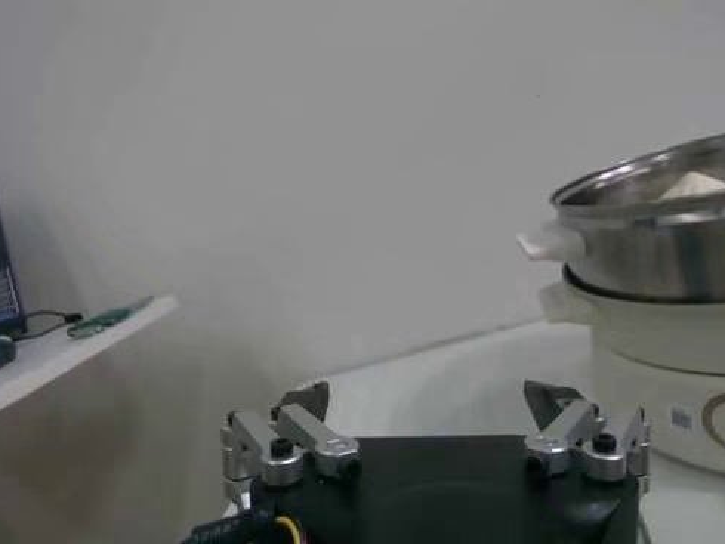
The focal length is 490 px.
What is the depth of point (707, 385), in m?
0.334
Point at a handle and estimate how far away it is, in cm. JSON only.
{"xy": [554, 243], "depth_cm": 39.6}
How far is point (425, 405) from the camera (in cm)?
60.1
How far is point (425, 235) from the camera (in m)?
0.738
